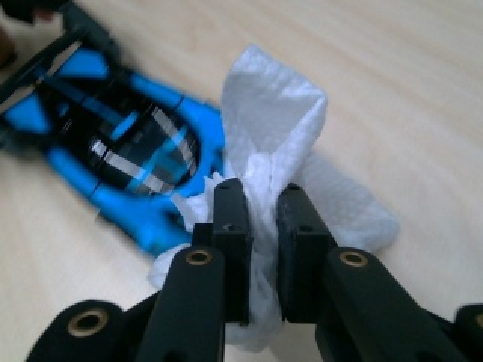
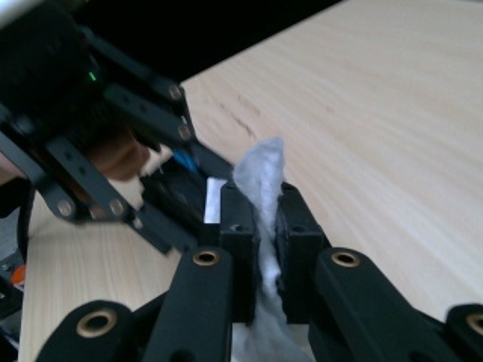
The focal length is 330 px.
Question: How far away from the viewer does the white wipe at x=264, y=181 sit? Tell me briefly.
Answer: Maybe 9.1 cm.

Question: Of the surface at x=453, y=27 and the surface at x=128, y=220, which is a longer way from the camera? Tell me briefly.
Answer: The surface at x=453, y=27 is the more distant one.

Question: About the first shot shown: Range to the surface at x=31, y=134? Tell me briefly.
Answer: I'd say 14.6 cm.

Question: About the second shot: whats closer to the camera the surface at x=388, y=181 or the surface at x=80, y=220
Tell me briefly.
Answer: The surface at x=80, y=220 is the nearer one.

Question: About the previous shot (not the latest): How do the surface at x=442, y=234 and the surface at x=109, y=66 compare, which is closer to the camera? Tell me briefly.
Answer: Closer: the surface at x=442, y=234

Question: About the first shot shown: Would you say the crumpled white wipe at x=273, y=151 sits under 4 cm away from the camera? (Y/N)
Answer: N

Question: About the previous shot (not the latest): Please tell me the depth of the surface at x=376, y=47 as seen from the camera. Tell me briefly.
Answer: 17.6 cm, roughly.

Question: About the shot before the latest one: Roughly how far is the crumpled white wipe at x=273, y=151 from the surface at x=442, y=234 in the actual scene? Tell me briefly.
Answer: approx 7.0 cm

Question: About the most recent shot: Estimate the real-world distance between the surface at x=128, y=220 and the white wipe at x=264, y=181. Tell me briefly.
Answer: About 7.8 cm.

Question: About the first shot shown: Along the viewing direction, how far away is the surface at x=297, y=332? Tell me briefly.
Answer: I'd say 10.8 cm.

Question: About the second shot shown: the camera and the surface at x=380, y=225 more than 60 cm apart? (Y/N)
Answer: N

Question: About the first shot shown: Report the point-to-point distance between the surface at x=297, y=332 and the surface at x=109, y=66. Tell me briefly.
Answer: roughly 14.6 cm

